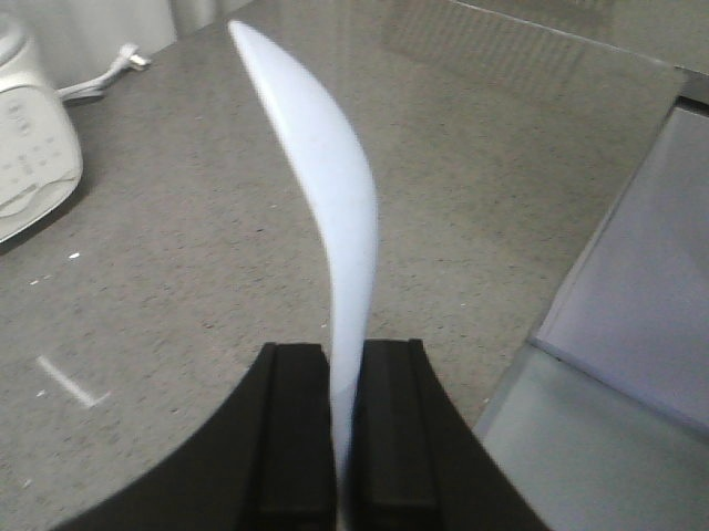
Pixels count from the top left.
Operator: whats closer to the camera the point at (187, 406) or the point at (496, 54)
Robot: The point at (187, 406) and the point at (496, 54) differ in depth, and the closer of them is the point at (187, 406).
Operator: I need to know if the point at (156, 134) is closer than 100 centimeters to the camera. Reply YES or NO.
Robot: YES
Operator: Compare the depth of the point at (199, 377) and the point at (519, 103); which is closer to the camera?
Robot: Of the point at (199, 377) and the point at (519, 103), the camera is closer to the point at (199, 377).
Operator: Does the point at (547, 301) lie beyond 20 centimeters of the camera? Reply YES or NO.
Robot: YES
